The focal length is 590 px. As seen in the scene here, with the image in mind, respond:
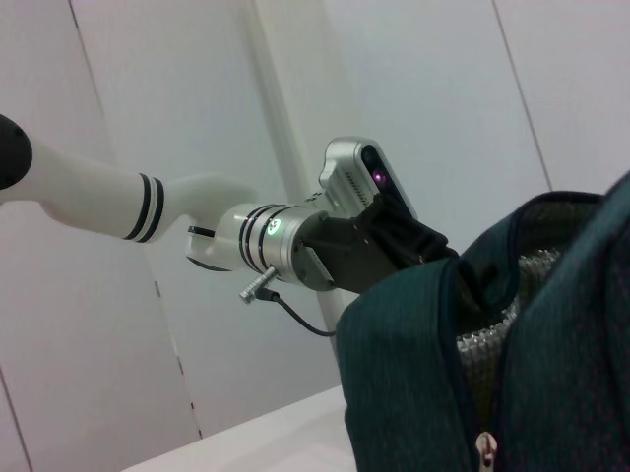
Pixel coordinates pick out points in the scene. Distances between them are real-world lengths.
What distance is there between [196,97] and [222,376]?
0.679m

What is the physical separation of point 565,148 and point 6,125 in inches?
22.79

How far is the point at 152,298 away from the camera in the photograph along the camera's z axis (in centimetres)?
143.4

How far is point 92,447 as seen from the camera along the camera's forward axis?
139.7 cm

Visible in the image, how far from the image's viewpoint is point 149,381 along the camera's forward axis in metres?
1.429

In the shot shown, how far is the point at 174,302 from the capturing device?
1.442m

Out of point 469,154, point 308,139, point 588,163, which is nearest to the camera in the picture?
point 588,163

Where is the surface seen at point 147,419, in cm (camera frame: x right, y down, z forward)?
(-41.5, 43.1, 142.6)

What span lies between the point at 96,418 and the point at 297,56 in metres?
0.943

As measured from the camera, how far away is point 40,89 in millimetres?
1402

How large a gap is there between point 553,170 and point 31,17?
124.9 cm

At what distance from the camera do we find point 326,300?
4.844 feet

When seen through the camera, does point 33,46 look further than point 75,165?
Yes

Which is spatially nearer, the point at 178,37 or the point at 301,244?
the point at 301,244

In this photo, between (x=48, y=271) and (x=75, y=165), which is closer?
(x=75, y=165)

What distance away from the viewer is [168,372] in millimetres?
1437

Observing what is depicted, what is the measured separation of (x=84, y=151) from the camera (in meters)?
1.415

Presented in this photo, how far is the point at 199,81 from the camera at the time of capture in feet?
4.738

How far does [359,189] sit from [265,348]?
105.9 centimetres

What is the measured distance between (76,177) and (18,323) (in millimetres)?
1082

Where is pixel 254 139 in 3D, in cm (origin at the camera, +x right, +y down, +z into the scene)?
(-16.5, -24.3, 145.8)

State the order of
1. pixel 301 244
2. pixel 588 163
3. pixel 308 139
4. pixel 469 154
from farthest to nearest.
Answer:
pixel 308 139
pixel 469 154
pixel 588 163
pixel 301 244

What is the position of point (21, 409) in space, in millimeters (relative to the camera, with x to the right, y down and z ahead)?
(-683, 390, 1366)
